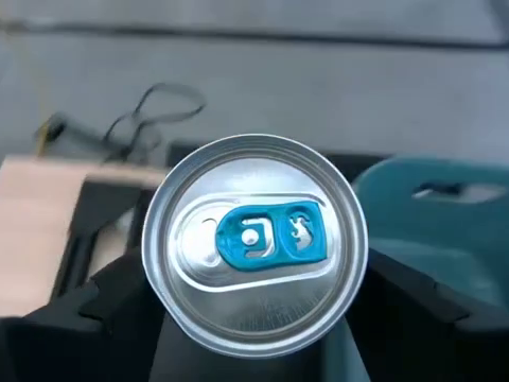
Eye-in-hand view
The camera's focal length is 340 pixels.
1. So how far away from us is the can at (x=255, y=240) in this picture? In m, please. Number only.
0.081
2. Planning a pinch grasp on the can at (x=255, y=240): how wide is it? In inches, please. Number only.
2.0
